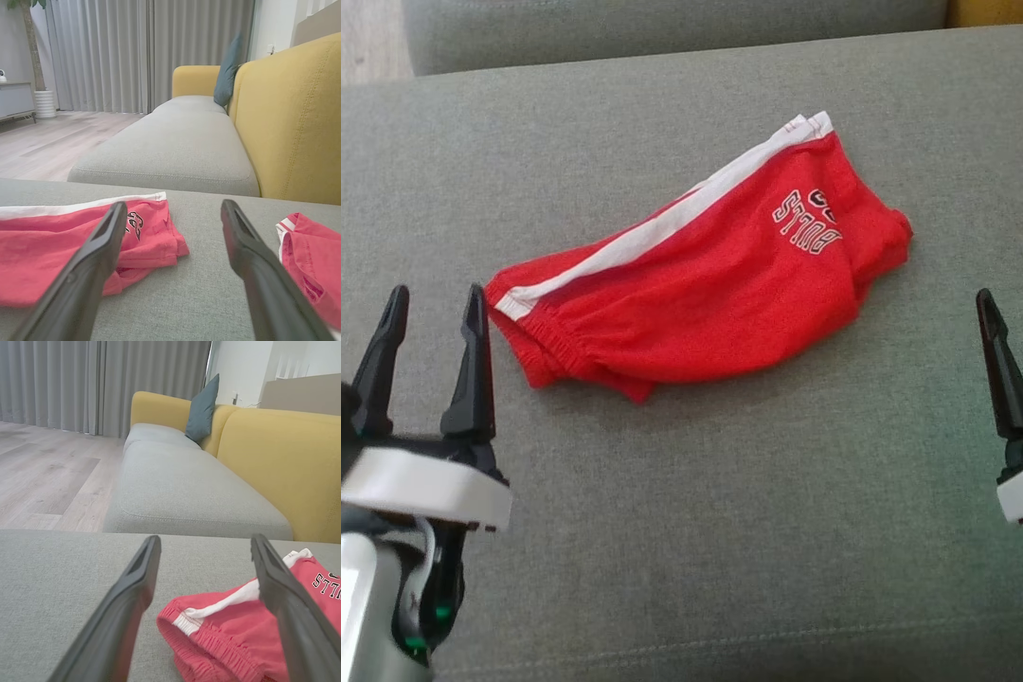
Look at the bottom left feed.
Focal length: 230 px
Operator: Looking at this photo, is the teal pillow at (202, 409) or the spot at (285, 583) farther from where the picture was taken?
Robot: My answer is the teal pillow at (202, 409).
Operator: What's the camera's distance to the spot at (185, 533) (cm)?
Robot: 61.1 centimeters, roughly.
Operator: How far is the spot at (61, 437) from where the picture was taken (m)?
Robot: 3.035 meters, roughly.
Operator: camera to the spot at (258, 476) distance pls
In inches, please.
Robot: Estimated at 39.7 inches.
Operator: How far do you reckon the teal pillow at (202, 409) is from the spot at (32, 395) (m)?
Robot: Just about 2.655 meters.
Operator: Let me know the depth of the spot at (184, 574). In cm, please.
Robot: It's about 33.3 centimeters away.
